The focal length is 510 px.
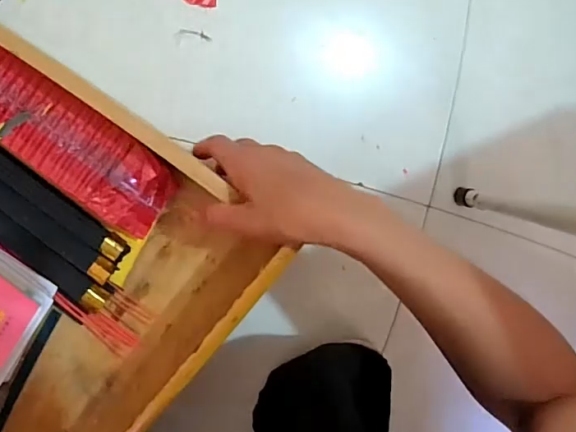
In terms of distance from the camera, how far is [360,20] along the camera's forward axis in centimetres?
47.0

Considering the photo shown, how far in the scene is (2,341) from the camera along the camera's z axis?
39.4 centimetres

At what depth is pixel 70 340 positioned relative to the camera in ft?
1.499

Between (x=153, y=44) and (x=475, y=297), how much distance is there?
340 millimetres

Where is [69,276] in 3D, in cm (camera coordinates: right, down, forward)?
(-19.2, 5.2, 41.4)

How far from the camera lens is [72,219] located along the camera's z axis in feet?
1.330

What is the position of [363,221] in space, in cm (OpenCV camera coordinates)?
(4.9, 0.3, 32.2)

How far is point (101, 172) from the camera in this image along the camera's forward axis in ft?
1.252

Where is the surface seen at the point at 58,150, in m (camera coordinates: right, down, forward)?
(-0.180, -0.055, 0.371)

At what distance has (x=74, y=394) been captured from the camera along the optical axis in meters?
0.465

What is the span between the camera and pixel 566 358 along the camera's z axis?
11.76 inches

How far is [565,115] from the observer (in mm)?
546

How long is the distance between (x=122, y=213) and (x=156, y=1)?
0.202m

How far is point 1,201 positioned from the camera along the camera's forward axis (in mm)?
389
